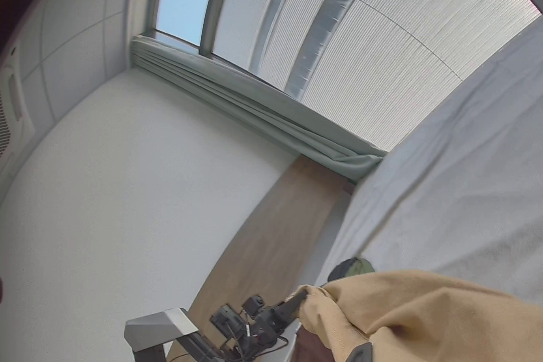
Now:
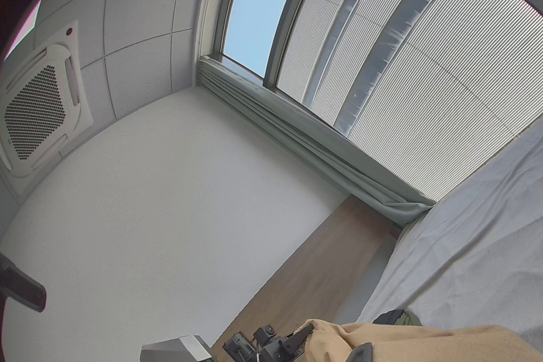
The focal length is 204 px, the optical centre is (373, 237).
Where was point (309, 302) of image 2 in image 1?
[267, 268]
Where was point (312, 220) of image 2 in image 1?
[263, 185]
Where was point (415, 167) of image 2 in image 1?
[363, 119]
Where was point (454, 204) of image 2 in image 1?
[404, 150]
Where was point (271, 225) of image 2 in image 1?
[218, 196]
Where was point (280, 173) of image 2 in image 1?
[224, 141]
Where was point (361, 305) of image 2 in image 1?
[320, 264]
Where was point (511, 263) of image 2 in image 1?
[455, 191]
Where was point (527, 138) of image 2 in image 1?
[475, 78]
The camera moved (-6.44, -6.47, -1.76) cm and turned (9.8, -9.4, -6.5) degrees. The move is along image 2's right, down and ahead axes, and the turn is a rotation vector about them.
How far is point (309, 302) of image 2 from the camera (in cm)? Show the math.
Same point in image 1: (267, 268)
Lens distortion: too large to triangulate
Depth by eye ≈ 100.9 cm
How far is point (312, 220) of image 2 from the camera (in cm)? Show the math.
Same point in image 1: (263, 185)
Lens distortion: too large to triangulate
Depth by eye ≈ 131.4 cm
